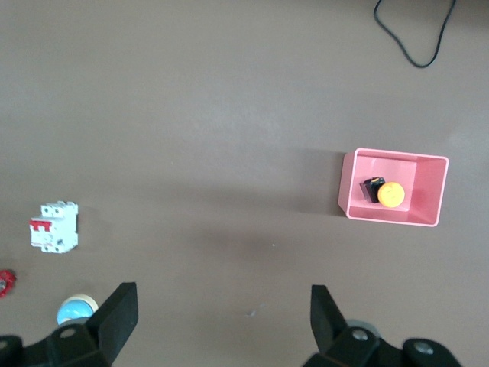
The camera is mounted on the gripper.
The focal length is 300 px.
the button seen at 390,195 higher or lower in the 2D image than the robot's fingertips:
higher
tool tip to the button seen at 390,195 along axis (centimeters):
27.5
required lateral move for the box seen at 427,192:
right
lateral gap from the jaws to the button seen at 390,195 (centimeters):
22.7 to the right
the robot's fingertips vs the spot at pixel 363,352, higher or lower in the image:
higher
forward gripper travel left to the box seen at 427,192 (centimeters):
31.9
